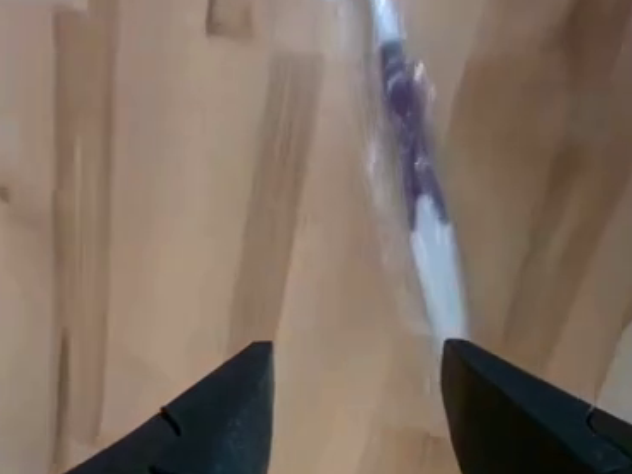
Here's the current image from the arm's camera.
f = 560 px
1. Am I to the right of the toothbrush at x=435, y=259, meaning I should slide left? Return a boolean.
False
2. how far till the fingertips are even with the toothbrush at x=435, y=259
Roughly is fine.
It's 9 centimeters.
